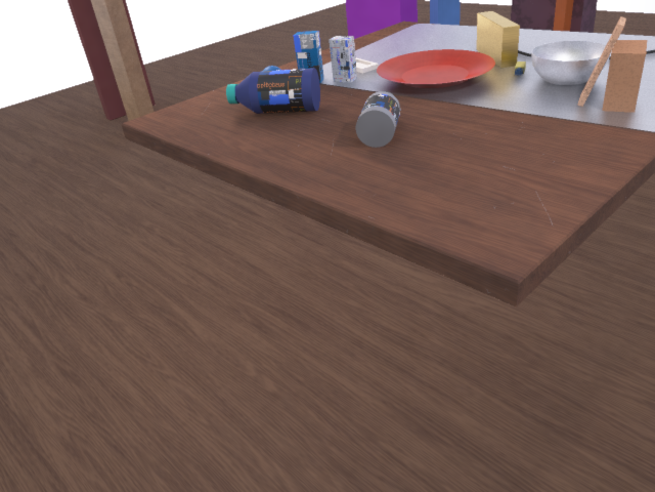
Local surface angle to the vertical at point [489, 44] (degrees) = 0 degrees
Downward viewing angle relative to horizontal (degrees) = 33 degrees
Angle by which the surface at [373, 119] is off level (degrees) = 90 degrees
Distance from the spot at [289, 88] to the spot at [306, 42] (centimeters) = 15.7 cm
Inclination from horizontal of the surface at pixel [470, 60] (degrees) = 21 degrees
